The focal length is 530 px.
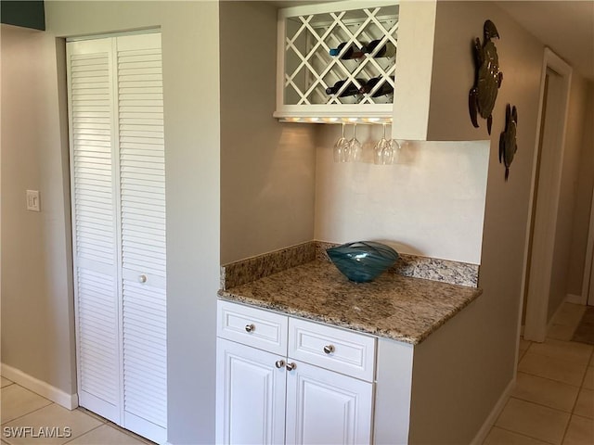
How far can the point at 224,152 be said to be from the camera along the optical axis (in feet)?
6.86

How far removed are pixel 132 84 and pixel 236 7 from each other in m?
0.61

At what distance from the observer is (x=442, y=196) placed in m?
2.38

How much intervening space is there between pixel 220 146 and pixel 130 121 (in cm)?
57

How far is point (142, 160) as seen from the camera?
7.76ft

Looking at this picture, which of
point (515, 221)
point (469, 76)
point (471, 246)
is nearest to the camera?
point (469, 76)

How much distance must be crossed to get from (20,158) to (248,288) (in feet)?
5.02

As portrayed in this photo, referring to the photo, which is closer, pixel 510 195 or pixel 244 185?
pixel 244 185

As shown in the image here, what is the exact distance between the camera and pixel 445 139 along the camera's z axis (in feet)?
5.98

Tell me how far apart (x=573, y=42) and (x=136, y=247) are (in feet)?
7.90

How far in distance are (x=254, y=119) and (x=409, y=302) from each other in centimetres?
99

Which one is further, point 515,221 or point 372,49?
point 515,221

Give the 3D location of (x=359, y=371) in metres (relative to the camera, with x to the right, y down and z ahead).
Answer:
(0.22, 0.52, 1.83)

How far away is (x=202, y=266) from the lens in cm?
220

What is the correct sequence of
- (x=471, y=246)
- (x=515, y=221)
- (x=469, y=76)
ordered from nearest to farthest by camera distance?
(x=469, y=76) < (x=471, y=246) < (x=515, y=221)

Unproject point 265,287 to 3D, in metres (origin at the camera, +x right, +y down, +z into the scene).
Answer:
(-0.13, 0.27, 2.21)

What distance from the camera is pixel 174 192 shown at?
2246mm

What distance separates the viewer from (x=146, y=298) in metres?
2.46

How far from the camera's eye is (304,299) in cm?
206

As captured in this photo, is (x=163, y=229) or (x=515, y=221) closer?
(x=163, y=229)

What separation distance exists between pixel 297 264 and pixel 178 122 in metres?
0.89

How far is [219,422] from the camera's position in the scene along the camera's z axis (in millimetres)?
2248

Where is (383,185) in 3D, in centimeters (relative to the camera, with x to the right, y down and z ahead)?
(41, -17, 251)
